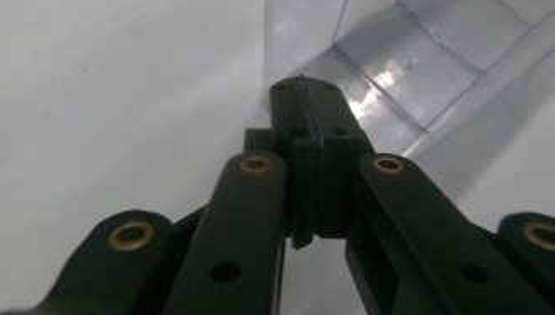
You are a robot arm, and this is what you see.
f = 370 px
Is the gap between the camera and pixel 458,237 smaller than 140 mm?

yes

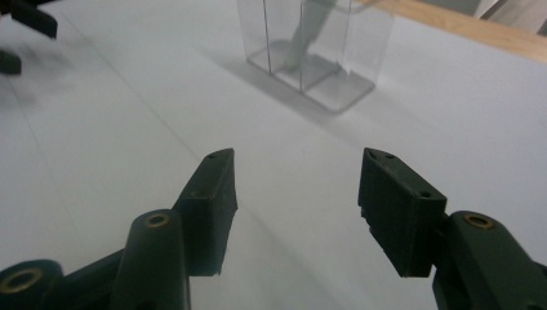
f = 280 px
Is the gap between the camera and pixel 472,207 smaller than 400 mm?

yes

